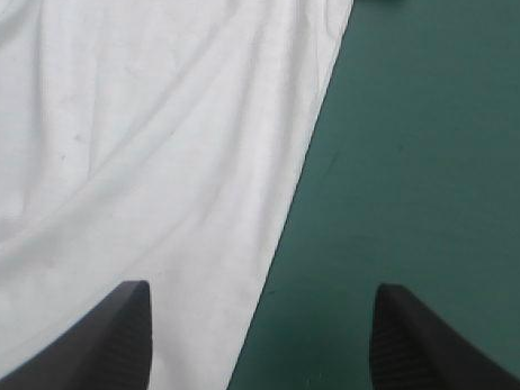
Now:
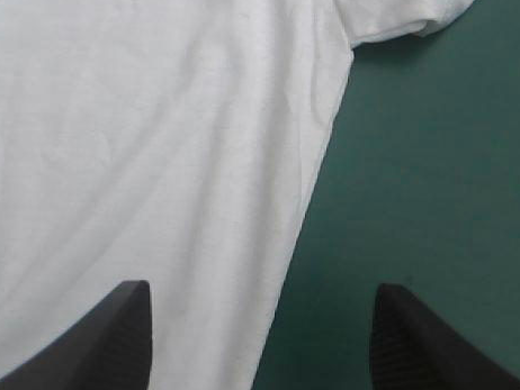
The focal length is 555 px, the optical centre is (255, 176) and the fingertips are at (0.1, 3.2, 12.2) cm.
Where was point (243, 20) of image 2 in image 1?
out of view
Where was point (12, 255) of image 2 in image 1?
[104, 138]
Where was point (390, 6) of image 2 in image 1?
out of view
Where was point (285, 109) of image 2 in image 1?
[306, 25]
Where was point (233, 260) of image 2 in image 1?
[268, 136]
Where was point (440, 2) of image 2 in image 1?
out of view
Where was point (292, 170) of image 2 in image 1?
[312, 68]
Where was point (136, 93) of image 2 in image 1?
[195, 21]
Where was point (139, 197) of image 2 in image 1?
[197, 93]
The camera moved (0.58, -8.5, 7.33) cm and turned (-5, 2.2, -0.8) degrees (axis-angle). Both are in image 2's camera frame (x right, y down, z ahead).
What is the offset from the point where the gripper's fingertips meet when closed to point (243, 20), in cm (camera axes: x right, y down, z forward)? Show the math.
Same point in image 1: out of view, so can't triangulate
Depth ~ 25.4 cm
Right of the camera = (x - centre x) * depth / focal length = (243 - 255) * 25.4 / 555 = -0.5 cm
Down from the camera = (y - centre y) * depth / focal length = (20 - 176) * 25.4 / 555 = -7.1 cm
From the fingertips = (right, down, depth) - fingertips = (-0.5, -7.1, 25.4) - (0.1, 3.2, 12.2) = (-0.6, -10.3, 13.2) cm
Between the fingers? no
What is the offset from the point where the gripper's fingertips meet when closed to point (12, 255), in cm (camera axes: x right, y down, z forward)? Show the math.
Same point in image 1: (104, 138)
Lens distortion: small
With the camera's turn undone = (104, 138) rotated by (5, -2.2, 0.8) degrees = (80, 86)
Parallax in y = 86 - 255 = -169 px
Pixels from centre = 86 - 176 = -90 px
Depth = (focal length * move down - pixels from centre * move ahead) / parallax = (555 * (-8.5) - (-90) * 7.33) / (-169) = (-4717.5 - (-659.7)) / (-169) = -4057.8 / (-169) = 24.0 cm
Right of the camera = (x - centre x) * depth / focal length = (12 - 255) * 24.0 / 555 = -10.5 cm
Down from the camera = (y - centre y) * depth / focal length = (255 - 176) * 24.0 / 555 = 3.4 cm
From the fingertips = (right, down, depth) - fingertips = (-10.5, 3.4, 24.0) - (0.1, 3.2, 12.2) = (-10.6, 0.2, 11.8) cm
Between the fingers? no
